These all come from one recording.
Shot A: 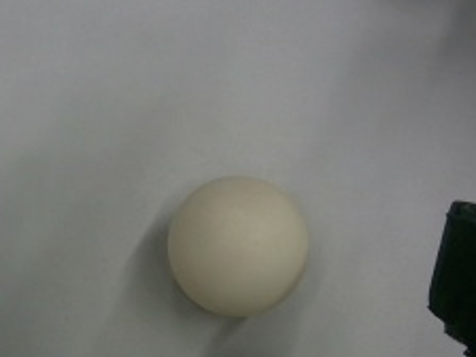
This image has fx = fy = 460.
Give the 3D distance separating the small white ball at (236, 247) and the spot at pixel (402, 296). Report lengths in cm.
roughly 7.2 centimetres
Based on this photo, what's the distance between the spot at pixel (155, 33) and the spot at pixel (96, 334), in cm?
Straight line: 12.6 centimetres.
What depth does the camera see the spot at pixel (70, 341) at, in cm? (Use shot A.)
It's 13.1 centimetres away.
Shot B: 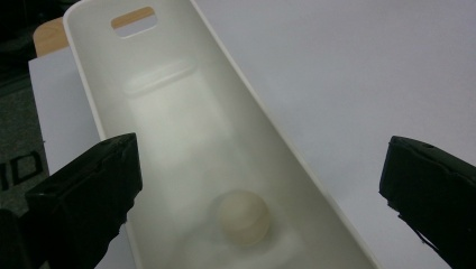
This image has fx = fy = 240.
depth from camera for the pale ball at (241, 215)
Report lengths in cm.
The camera is 20.6 centimetres from the pale ball at (241, 215).
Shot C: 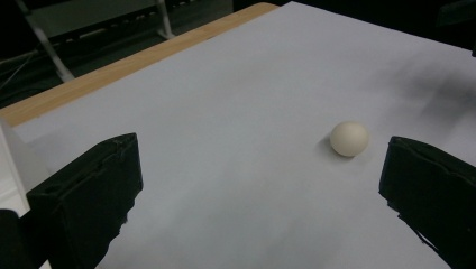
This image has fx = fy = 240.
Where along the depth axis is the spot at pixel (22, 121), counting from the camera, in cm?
Around 33.8 centimetres.
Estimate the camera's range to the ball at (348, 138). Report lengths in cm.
26.0 centimetres, roughly.
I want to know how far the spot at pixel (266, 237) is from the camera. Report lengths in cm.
Maybe 22.1 centimetres.
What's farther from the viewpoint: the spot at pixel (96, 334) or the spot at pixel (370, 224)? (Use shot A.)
I'd go with the spot at pixel (370, 224).
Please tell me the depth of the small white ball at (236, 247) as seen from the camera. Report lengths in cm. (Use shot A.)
12.0 centimetres.
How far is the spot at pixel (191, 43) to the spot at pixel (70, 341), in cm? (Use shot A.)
~12.8 centimetres
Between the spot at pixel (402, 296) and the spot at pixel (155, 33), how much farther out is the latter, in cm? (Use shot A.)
Estimated 3.3 centimetres.
